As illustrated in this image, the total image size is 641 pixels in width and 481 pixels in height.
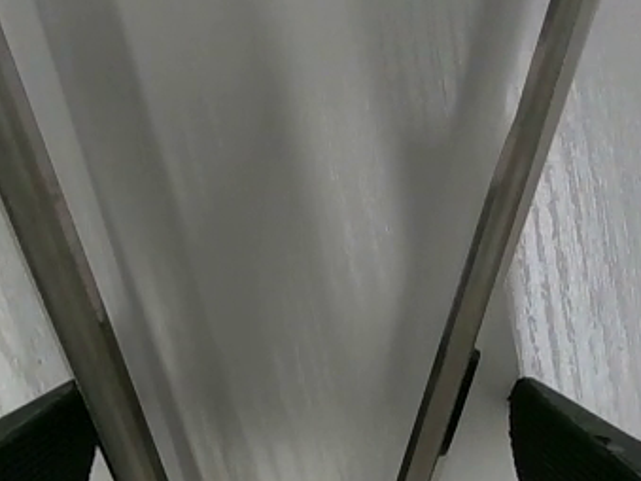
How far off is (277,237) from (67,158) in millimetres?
41

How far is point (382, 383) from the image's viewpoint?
147 millimetres

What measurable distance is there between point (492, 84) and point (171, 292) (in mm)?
71

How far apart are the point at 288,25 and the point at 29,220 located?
6.0 centimetres

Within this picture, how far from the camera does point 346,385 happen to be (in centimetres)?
14.7

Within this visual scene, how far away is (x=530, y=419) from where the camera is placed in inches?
5.28

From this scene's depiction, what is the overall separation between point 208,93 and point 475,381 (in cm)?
7.6

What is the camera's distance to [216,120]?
13.5 cm

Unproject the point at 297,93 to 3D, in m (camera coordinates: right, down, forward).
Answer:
(-0.004, -0.026, 0.134)

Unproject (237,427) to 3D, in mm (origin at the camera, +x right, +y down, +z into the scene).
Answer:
(-17, 38, 150)

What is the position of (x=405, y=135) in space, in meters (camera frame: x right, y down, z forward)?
(0.015, -0.019, 0.136)

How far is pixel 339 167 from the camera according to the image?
13.7cm

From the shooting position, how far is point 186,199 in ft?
0.453

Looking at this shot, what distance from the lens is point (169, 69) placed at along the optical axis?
0.132m

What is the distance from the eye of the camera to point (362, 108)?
13.5 centimetres

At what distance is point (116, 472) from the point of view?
15.2 centimetres

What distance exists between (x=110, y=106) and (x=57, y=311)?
0.041 metres
